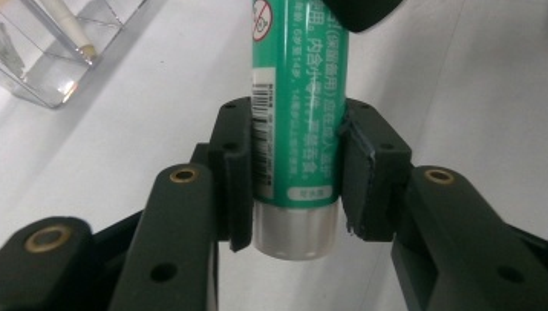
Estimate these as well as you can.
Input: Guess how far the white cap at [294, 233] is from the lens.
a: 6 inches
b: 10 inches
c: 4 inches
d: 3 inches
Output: c
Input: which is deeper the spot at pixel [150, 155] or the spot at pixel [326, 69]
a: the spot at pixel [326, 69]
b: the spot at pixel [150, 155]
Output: b
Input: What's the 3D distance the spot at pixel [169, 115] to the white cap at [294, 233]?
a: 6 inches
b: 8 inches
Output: a
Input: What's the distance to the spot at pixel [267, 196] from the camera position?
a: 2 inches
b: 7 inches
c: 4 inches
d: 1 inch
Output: c
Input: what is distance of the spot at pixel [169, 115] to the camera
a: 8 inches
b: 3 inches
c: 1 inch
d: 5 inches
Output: a
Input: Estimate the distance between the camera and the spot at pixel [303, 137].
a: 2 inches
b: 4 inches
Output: b
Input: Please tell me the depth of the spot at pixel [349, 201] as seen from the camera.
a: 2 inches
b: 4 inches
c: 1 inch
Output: b
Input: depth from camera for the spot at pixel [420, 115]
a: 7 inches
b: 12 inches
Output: a
